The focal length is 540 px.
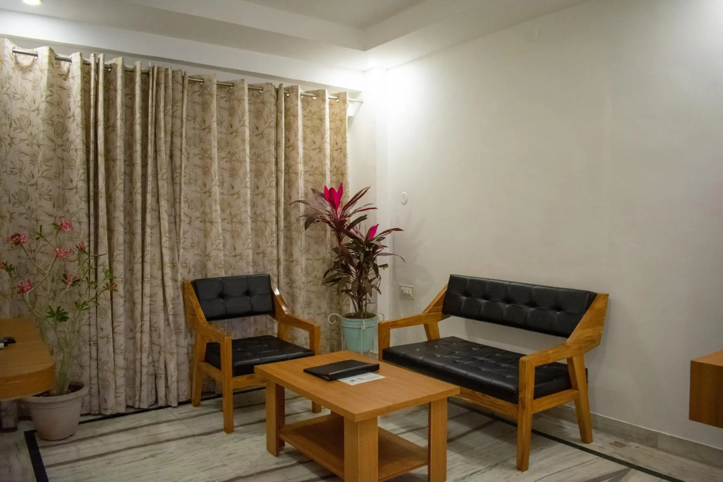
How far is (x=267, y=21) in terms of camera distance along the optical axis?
150 inches

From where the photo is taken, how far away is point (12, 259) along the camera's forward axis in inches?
135

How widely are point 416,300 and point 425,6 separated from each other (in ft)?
7.49

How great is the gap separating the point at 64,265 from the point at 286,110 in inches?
80.7

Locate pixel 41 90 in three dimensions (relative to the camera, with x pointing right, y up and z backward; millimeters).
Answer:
(-2050, 962, -3467)

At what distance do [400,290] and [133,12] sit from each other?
2.88 m

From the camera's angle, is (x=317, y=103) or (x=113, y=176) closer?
(x=113, y=176)

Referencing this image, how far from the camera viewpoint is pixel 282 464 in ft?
9.46

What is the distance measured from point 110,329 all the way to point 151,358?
0.37 metres

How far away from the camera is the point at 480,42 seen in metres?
3.93

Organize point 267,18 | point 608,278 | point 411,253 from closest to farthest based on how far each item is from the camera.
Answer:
point 608,278 < point 267,18 < point 411,253

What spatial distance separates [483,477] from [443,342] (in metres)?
1.07

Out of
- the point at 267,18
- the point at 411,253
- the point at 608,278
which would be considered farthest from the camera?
the point at 411,253

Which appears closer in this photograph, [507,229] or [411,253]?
[507,229]

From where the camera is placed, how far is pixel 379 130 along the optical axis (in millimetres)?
4707

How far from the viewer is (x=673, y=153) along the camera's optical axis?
2930mm

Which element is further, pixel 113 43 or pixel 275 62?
pixel 275 62

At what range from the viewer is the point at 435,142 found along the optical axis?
4.31m

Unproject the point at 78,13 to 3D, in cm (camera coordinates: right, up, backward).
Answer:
(-181, 145, -345)

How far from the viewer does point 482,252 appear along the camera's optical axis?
13.0ft

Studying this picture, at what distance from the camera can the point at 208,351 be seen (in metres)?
3.63

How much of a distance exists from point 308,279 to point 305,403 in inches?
44.2

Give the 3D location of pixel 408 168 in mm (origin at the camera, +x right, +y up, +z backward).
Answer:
(401, 613, -4578)
